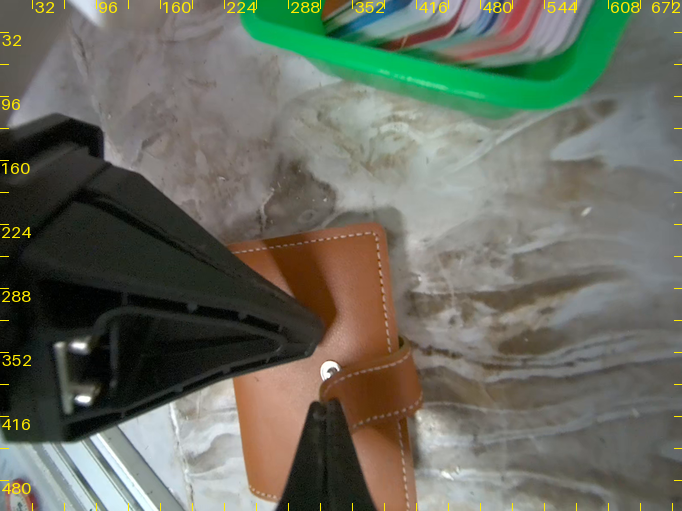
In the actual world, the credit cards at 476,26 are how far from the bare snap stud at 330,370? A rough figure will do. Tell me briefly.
Estimated: 109 millimeters.
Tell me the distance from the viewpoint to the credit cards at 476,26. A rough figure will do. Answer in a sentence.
I'd estimate 71 millimeters.
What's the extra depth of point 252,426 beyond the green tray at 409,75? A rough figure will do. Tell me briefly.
About 53 millimeters.
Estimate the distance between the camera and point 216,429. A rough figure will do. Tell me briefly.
Roughly 152 millimeters from the viewpoint.
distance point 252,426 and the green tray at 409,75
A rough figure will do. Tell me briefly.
About 137 millimeters, straight-line.
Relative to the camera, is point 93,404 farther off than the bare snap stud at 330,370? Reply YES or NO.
NO.
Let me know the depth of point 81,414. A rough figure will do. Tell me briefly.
Somewhere near 74 millimeters.
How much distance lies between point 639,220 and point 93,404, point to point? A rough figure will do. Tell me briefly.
Somewhere around 169 millimeters.
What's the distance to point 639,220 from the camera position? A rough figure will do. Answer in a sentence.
That's 94 millimeters.
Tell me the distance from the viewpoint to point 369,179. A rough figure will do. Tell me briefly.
Roughly 117 millimeters from the viewpoint.
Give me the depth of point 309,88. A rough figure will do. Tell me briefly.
About 122 millimeters from the camera.
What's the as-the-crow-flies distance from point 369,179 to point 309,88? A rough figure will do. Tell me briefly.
About 46 millimeters, straight-line.
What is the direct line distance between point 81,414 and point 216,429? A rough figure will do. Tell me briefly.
Close to 91 millimeters.
